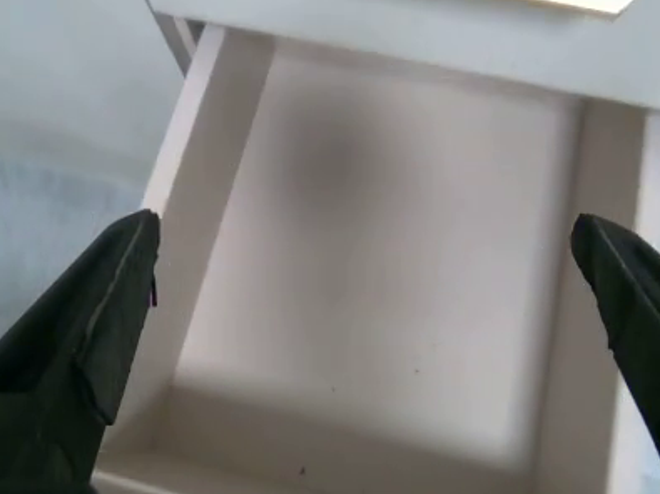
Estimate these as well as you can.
i need the depth for the point at (512, 49)
around 348 mm
For this image, determine the depth of the point at (522, 274).
around 520 mm
What depth would a depth sensor at the camera report for the point at (563, 423)?
around 436 mm
What is the true 3D distance from the point at (35, 30) to the point at (528, 438)?
around 536 mm
depth of the point at (35, 30)
around 440 mm
